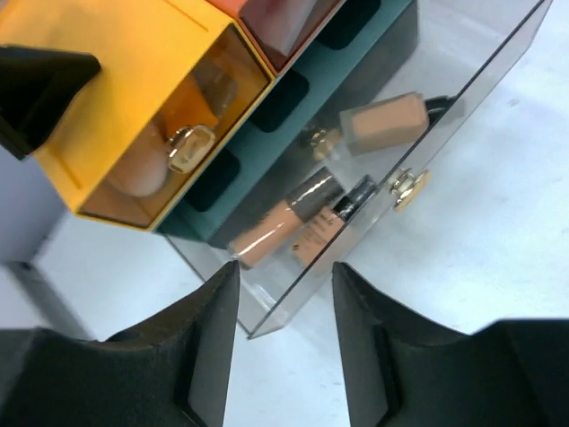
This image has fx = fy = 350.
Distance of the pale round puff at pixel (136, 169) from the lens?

243 millimeters

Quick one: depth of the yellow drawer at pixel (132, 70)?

242 millimeters

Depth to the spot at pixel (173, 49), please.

233 millimeters

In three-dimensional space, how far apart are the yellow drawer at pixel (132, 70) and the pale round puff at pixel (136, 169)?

68 millimeters

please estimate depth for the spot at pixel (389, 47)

362 millimeters

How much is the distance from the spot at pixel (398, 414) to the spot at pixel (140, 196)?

241 millimeters

